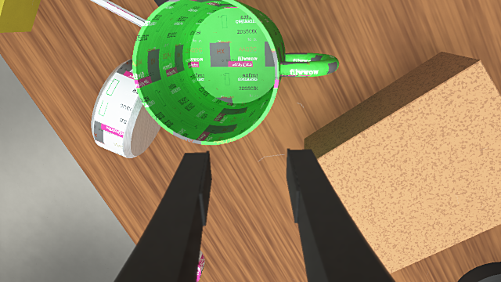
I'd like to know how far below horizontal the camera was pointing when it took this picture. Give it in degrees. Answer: 69
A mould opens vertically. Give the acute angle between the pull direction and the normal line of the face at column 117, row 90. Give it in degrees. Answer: 34
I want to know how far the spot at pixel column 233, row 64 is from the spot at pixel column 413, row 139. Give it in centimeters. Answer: 16.6
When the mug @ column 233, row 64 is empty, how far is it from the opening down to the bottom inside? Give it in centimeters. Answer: 10.8
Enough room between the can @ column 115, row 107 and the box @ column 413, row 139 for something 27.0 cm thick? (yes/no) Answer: No
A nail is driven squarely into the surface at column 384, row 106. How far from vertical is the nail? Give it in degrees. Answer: 90
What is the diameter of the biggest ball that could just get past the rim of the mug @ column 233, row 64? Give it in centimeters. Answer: 9.0
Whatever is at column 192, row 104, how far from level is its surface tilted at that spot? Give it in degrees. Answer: 89
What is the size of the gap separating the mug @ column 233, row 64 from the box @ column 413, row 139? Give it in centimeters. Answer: 4.9
